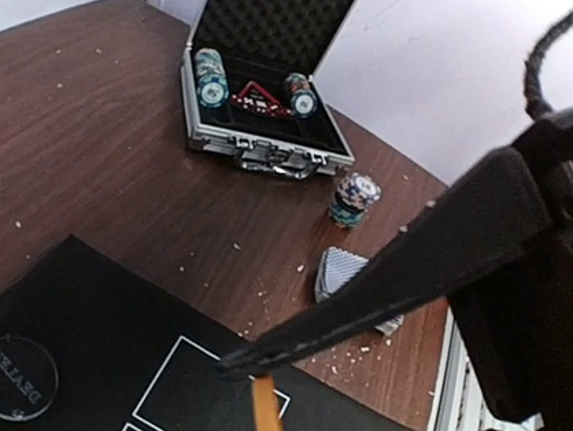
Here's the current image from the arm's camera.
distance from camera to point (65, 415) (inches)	10.3
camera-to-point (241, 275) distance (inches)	16.6
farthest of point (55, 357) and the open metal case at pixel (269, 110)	open metal case at pixel (269, 110)
